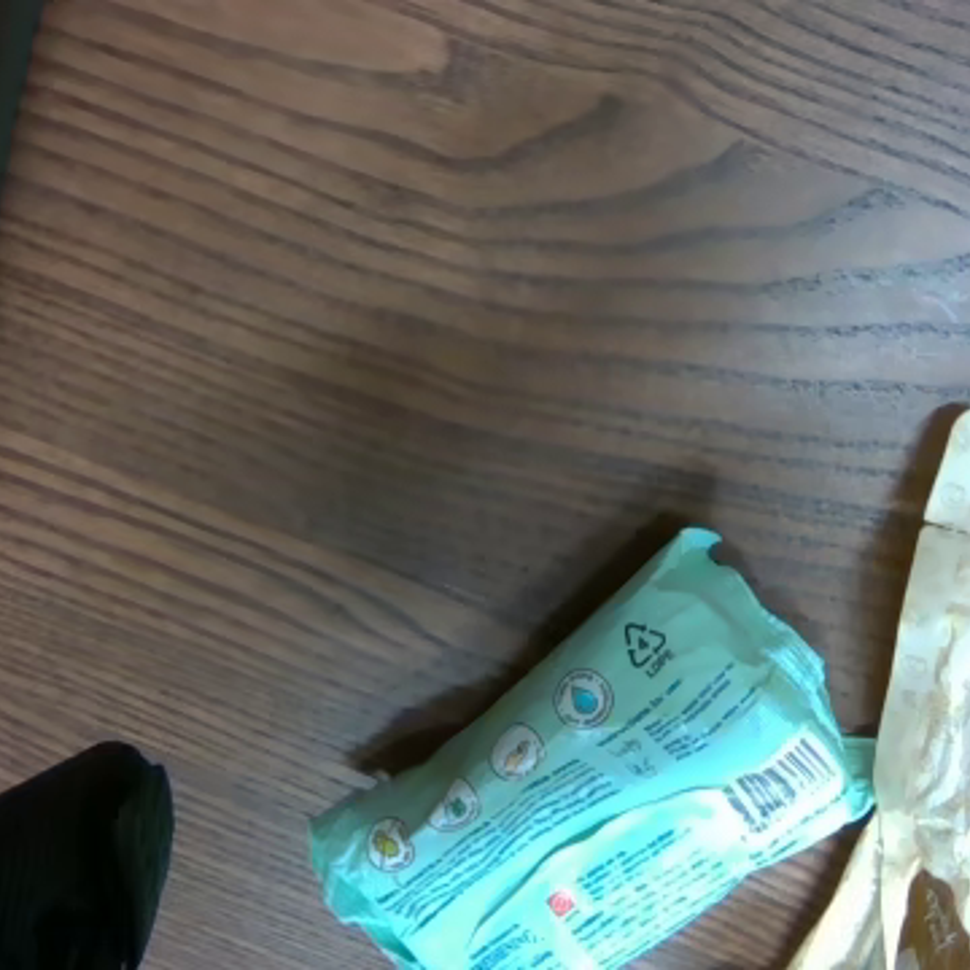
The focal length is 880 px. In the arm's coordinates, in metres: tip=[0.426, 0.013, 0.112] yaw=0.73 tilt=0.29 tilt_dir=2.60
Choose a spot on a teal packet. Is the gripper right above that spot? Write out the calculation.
Teal packet: pixel (599, 782)
Going straight down, the gripper lands at: (614, 540)
Error right in the image ≈ -0.001 m
Error up in the image ≈ -0.050 m
Image right, in the arm's axes = (cos(yaw), sin(yaw)) = (cos(0.73), sin(0.73)) = (0.745, 0.667)
Image up, in the arm's axes = (-sin(yaw), cos(yaw)) = (-0.667, 0.745)
Move = error right * image right + error up * image up = -0.001 * (0.745, 0.667) + (-0.050) * (-0.667, 0.745) = (0.033, -0.038) m
New position = tip + move = (0.426, 0.013) + (0.033, -0.038) = (0.459, -0.025) m
Length of the move = sqrt(0.033^2 + (-0.038)^2) = 0.050 m
Lined up (within 0.02 m)? 0.050 >= 0.02, so no
